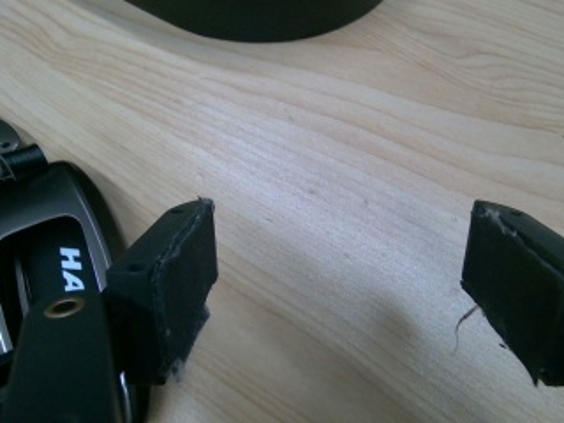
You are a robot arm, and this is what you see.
Does the surface at x=150, y=305 appear deeper in the image than the key fob at x=30, y=252? Answer yes or no.
no

The surface at x=16, y=152 or the surface at x=173, y=106: which one is nearer the camera?
the surface at x=16, y=152

Between the surface at x=164, y=369 and the surface at x=228, y=304, how much farther out is the latter in m?
around 0.061 metres

